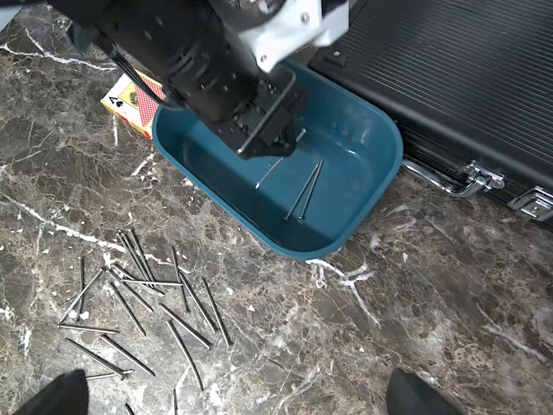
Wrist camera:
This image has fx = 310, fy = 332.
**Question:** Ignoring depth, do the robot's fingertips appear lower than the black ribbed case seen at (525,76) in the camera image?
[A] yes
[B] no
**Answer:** [A] yes

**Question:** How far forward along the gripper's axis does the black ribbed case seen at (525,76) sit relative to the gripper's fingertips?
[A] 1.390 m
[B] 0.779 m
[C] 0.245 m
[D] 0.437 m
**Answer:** [C] 0.245 m

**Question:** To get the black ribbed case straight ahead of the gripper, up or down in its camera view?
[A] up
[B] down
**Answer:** [A] up

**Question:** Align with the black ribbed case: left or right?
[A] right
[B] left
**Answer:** [A] right

